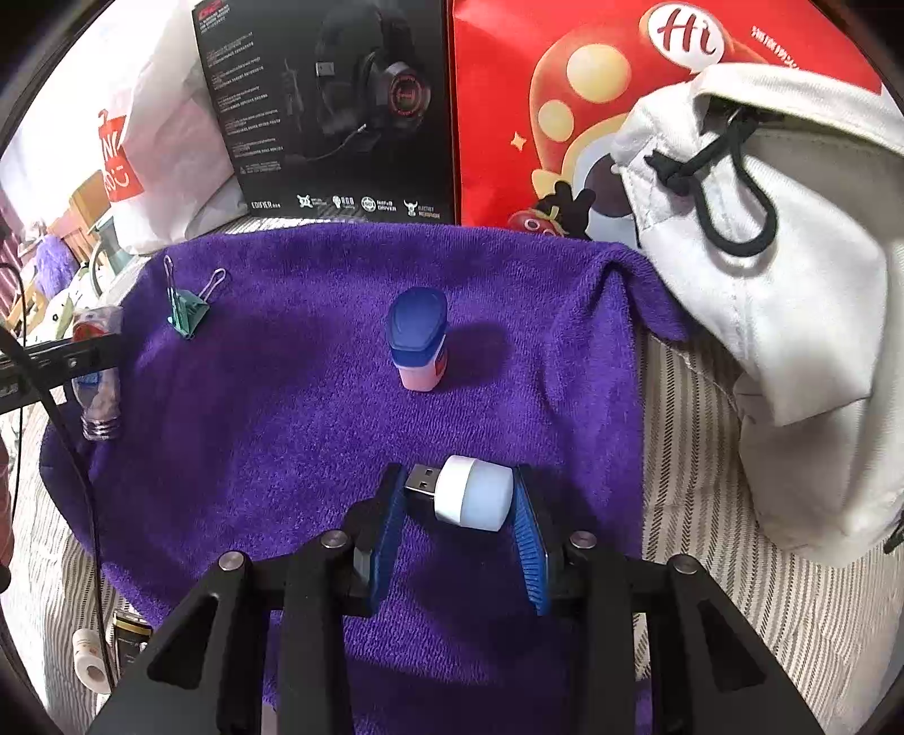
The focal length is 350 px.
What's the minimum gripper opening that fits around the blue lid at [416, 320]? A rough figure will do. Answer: Around 2 cm
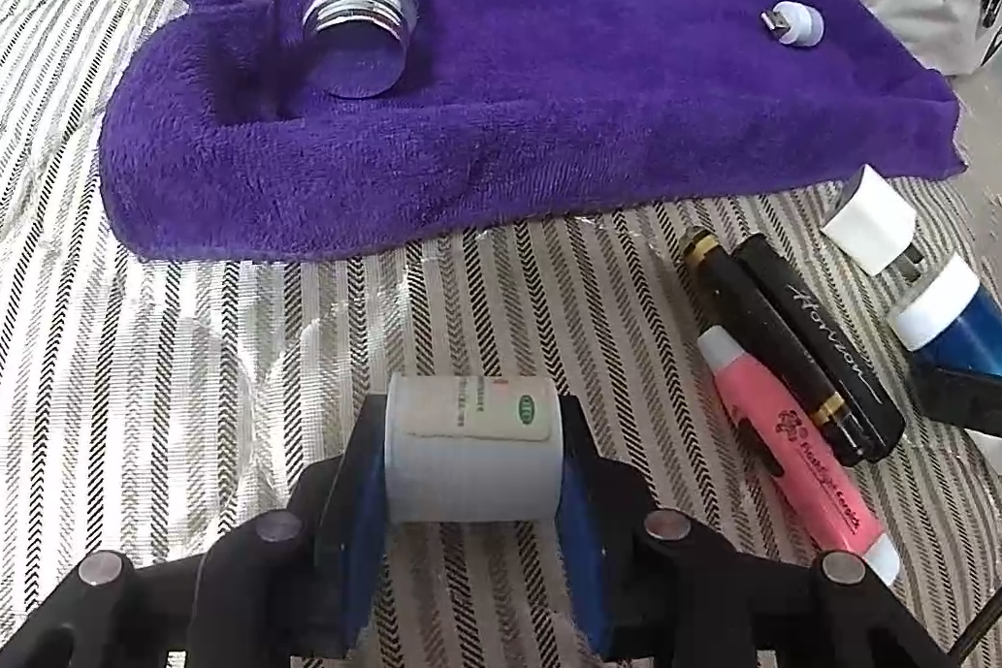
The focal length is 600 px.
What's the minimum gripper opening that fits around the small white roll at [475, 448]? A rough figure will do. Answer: Around 3 cm
